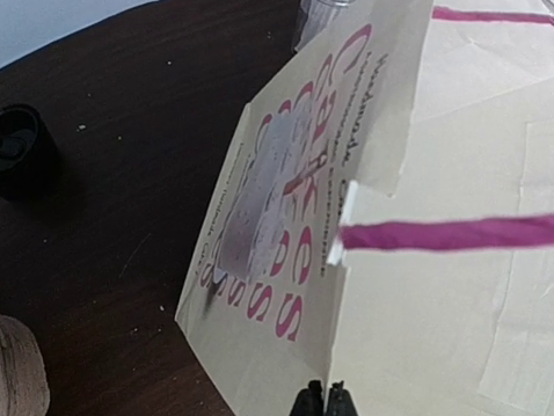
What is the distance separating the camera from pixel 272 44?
499 mm

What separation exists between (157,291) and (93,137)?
199 mm

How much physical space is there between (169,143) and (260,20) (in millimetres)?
233

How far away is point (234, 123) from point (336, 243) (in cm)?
37.1

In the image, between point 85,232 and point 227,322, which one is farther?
point 85,232

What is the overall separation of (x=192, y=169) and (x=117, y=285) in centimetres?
14.8

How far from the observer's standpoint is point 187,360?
34.9 centimetres

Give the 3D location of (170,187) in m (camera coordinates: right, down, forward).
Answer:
(-0.115, -0.022, 0.412)

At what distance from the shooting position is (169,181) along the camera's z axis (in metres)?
0.41

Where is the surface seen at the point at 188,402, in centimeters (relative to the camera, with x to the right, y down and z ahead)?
(-8.8, 18.3, 33.4)

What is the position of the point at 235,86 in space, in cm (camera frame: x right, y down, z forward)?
(-5.3, -15.0, 46.7)

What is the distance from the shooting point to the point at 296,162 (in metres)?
0.15

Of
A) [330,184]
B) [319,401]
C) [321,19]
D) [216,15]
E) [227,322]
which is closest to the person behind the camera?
[319,401]

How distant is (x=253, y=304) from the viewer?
5.80 inches

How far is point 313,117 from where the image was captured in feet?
0.48

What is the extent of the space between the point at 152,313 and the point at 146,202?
0.12 m

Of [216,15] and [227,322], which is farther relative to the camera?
[216,15]

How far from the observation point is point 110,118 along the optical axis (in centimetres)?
43.5

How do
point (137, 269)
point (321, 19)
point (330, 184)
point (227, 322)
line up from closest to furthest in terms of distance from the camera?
point (330, 184) → point (227, 322) → point (137, 269) → point (321, 19)

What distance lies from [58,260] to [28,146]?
12.1cm

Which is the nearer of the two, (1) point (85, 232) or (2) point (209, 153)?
(1) point (85, 232)

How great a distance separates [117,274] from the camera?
14.64 inches

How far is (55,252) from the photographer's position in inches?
14.66
